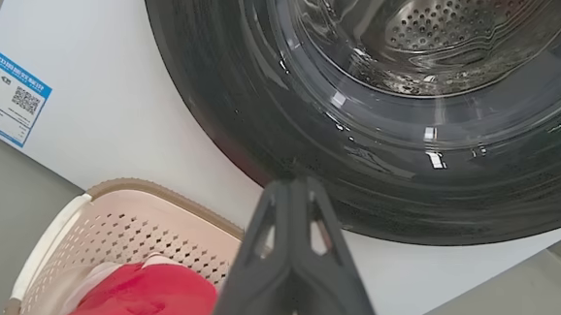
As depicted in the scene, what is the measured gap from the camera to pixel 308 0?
15.38 inches

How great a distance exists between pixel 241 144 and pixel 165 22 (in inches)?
4.85

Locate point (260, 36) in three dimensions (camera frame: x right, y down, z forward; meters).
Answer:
(-0.016, -0.100, 0.387)

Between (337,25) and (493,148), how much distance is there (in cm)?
17.4

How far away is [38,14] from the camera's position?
1.366ft

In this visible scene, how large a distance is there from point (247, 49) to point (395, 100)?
151 millimetres

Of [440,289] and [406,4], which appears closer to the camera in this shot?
[406,4]

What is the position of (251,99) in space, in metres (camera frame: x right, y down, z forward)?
(-0.024, -0.049, 0.402)

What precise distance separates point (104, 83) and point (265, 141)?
0.165m

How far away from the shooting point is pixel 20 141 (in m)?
0.521

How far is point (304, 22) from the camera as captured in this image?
40.2 centimetres

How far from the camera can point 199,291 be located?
486 millimetres

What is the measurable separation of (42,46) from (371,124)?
1.027 ft

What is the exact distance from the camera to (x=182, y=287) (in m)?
0.481

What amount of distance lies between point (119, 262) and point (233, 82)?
24.1 centimetres

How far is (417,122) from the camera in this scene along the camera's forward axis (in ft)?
1.462

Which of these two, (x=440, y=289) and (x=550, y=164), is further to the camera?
(x=440, y=289)

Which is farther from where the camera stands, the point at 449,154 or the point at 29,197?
the point at 29,197

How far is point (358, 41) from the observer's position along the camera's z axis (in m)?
0.417

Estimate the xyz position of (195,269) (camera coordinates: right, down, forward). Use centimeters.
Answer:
(-8.8, 11.8, 51.8)

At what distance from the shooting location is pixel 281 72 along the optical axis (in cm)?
40.6
